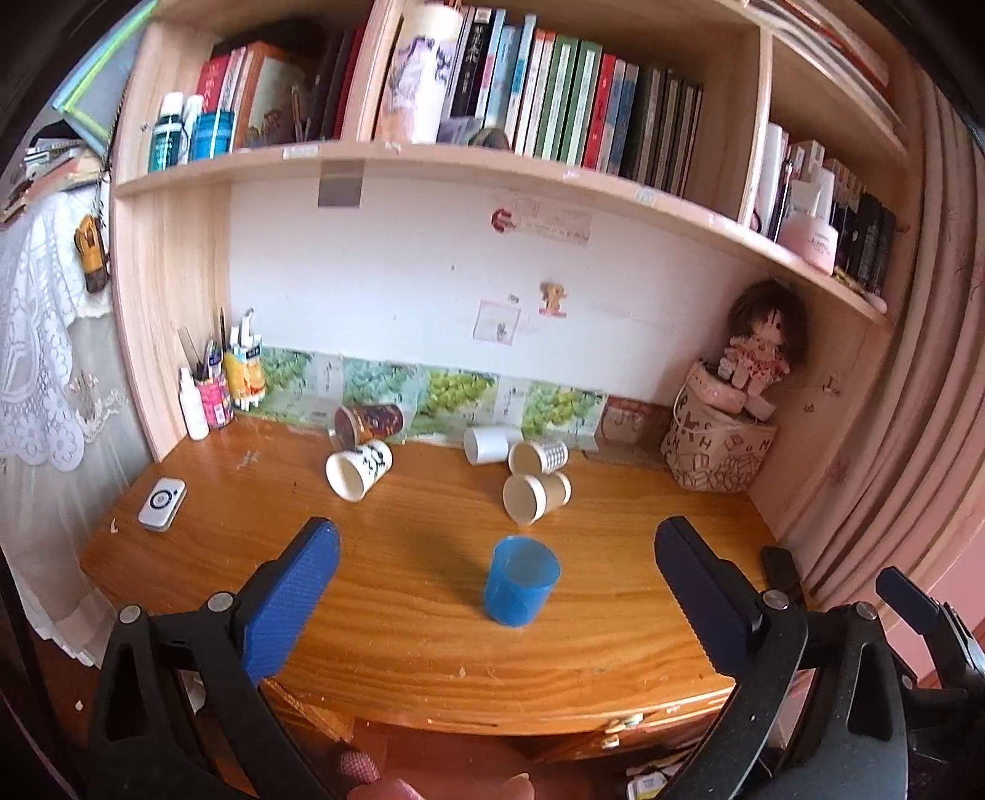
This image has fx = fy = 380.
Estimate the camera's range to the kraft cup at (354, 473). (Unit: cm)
The kraft cup at (354, 473) sits about 50.4 cm away.
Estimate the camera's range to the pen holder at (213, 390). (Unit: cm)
The pen holder at (213, 390) sits about 54.8 cm away.
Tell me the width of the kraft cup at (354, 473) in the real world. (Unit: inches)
Close to 2.5 in.
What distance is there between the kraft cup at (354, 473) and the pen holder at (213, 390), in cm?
Roughly 33.7 cm.
